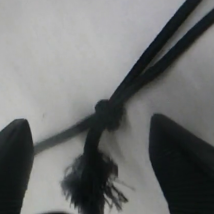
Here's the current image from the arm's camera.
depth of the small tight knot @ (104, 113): 162 millimeters
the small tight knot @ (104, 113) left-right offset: right 10 millimeters
